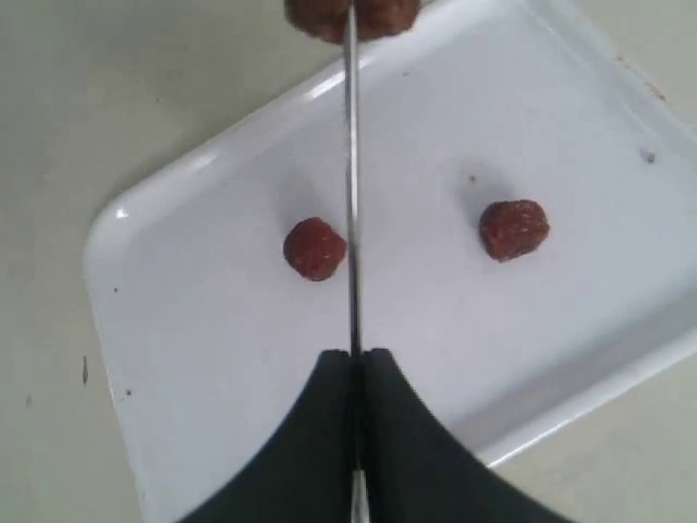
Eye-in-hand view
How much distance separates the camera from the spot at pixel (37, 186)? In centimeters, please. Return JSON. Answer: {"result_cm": 31.1}
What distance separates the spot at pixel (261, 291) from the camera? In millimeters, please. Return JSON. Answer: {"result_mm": 241}
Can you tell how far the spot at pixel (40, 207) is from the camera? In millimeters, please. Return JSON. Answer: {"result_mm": 304}
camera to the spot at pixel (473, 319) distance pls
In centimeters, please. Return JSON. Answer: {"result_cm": 20.9}
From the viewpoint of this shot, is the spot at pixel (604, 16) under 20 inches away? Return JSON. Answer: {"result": true}
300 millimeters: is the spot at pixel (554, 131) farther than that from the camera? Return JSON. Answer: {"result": false}
